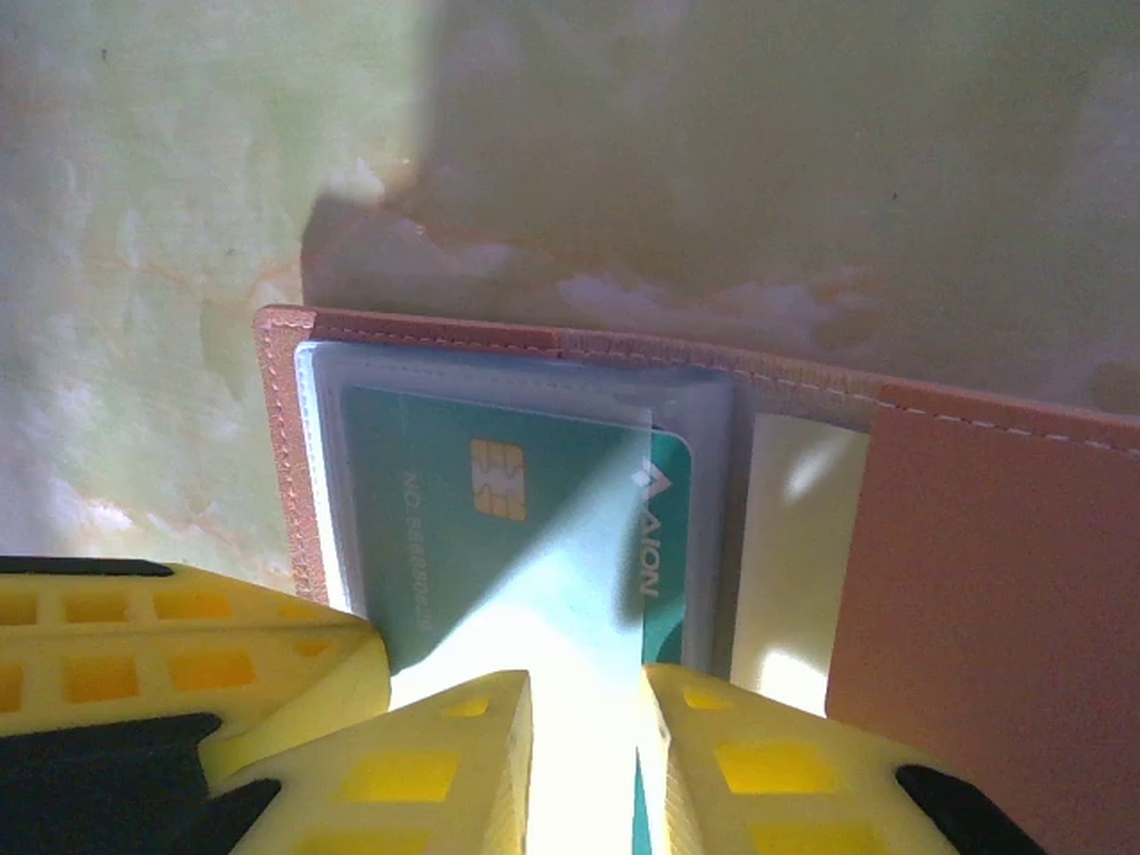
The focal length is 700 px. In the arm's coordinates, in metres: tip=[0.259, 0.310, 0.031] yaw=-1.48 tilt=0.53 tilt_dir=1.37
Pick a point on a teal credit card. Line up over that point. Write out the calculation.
Teal credit card: pixel (521, 535)
Going straight down, the gripper lands at: (599, 686)
Error right in the image ≈ -0.011 m
Error up in the image ≈ 0.021 m
Image right, in the arm's axes = (cos(yaw), sin(yaw)) = (cos(-1.48), sin(-1.48)) = (0.091, -0.996)
Image up, in the arm's axes = (-sin(yaw), cos(yaw)) = (0.996, 0.091)
Move = error right × image right + error up × image up = -0.011 × (0.091, -0.996) + 0.021 × (0.996, 0.091) = (0.020, 0.013) m
Goal = tip + move = (0.259, 0.310) + (0.020, 0.013) = (0.279, 0.323) m
Length of the move = √(0.020² + 0.013²) = 0.024 m
Lined up before the move (within 0.02 m)? 0.024 ≥ 0.02, so no
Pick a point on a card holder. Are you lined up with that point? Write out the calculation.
Card holder: pixel (987, 651)
Going straight down, the gripper lands at: (599, 686)
Error right in the image ≈ 0.045 m
Error up in the image ≈ 0.012 m
Image right, in the arm's axes = (cos(yaw), sin(yaw)) = (cos(-1.48), sin(-1.48)) = (0.091, -0.996)
Image up, in the arm's axes = (-sin(yaw), cos(yaw)) = (0.996, 0.091)
Move = error right × image right + error up × image up = 0.045 × (0.091, -0.996) + 0.012 × (0.996, 0.091) = (0.016, -0.044) m
Goal = tip + move = (0.259, 0.310) + (0.016, -0.044) = (0.275, 0.266) m
Length of the move = √(0.016² + (-0.044)²) = 0.047 m
Lined up (within 0.02 m)? 0.047 ≥ 0.02, so no
